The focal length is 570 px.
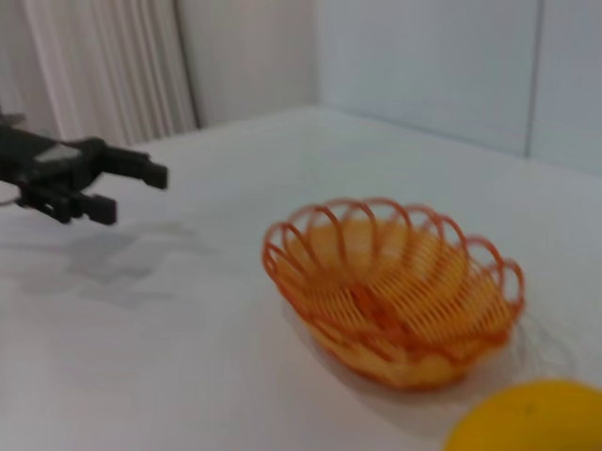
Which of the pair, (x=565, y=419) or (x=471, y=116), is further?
(x=471, y=116)

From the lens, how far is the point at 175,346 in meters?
0.41

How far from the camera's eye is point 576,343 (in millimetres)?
377

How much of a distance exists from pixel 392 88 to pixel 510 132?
20.1 centimetres

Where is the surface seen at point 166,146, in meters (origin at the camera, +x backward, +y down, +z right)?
(-0.847, -0.120, -0.209)

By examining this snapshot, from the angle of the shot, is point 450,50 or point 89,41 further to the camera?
point 89,41

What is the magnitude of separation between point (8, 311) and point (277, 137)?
18.35 inches

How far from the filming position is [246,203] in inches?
24.26

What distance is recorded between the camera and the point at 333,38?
35.09 inches

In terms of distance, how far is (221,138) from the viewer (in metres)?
0.86

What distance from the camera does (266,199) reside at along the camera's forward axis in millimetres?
619

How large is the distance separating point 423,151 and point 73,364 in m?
0.48

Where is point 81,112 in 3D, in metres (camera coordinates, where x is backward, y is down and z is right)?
(-1.627, -0.325, -0.640)

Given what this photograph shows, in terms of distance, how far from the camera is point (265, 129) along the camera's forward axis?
0.89 metres

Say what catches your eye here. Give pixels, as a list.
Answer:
- basket (395, 287)
- banana (532, 417)

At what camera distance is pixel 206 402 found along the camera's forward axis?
0.36 metres

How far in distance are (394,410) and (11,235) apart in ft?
1.48

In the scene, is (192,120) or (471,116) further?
(192,120)
